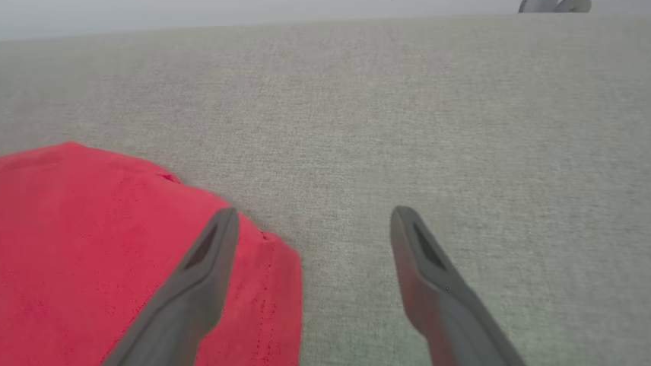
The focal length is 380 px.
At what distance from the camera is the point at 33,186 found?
8.47 inches

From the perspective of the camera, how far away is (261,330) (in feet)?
0.531

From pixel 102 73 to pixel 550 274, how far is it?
33.7 centimetres

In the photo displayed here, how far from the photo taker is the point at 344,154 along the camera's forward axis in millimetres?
225

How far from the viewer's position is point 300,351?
0.167 metres

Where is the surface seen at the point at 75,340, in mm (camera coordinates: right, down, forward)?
(-115, 73, 170)

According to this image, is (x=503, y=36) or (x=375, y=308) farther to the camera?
(x=503, y=36)

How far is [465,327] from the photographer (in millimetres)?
73

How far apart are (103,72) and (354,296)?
0.888ft

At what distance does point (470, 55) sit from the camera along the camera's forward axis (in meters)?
0.277

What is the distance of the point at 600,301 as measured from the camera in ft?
0.573

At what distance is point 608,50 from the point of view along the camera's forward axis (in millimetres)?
276

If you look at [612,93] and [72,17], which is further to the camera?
[72,17]

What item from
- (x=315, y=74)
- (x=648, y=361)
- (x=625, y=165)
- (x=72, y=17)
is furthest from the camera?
(x=72, y=17)

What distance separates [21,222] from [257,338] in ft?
0.519

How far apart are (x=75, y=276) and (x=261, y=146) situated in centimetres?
12.1

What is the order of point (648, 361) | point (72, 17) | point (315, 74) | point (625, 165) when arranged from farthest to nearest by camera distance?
point (72, 17), point (315, 74), point (625, 165), point (648, 361)

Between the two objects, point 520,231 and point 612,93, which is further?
point 612,93

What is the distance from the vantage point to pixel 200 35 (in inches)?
12.64

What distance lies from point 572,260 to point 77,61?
1.266 feet

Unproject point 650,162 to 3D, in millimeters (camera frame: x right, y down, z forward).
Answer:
(183, -12, 215)

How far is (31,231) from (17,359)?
6.7 centimetres

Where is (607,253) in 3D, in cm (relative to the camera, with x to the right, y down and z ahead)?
(13.5, 3.4, 18.7)
